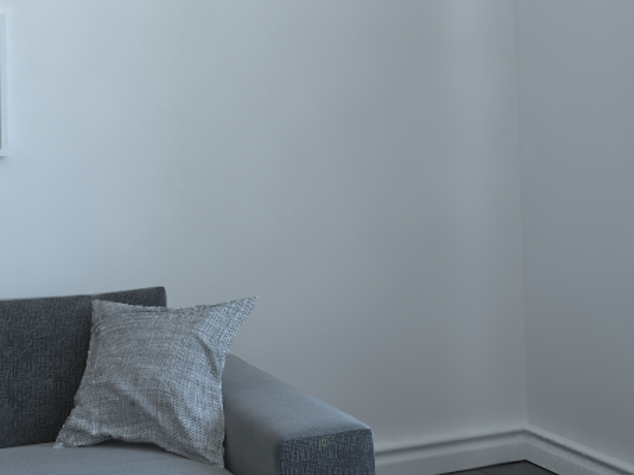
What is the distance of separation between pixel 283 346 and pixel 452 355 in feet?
1.93

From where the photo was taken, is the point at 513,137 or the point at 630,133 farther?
the point at 513,137

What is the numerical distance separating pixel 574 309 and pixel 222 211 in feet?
3.75

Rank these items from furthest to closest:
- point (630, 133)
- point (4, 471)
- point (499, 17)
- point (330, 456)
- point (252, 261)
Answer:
1. point (499, 17)
2. point (252, 261)
3. point (630, 133)
4. point (4, 471)
5. point (330, 456)

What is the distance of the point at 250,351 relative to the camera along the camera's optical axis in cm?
382

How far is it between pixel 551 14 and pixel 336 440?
1786 mm

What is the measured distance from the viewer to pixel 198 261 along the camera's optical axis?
12.3ft

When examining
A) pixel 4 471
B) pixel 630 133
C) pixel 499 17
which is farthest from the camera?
pixel 499 17

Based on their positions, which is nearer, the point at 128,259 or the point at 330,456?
the point at 330,456

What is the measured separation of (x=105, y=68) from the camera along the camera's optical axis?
3.60 meters

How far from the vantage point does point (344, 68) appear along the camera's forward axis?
387cm

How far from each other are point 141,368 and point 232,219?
2.79 feet

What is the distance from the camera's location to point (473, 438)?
410 cm

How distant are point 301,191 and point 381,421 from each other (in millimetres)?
780

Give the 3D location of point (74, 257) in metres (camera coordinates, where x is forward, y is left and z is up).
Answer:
(3.61, 0.69, -0.05)

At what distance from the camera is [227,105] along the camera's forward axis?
374cm

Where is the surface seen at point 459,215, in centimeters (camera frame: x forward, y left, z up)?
(405, -47, 7)

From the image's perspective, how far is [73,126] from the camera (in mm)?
3576

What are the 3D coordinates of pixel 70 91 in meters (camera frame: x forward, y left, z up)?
(3.57, 0.71, 0.42)

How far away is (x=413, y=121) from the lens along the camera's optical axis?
13.0 ft

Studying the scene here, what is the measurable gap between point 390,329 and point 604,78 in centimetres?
105

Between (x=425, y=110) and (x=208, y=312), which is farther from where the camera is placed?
(x=425, y=110)

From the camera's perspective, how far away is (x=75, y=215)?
11.8ft
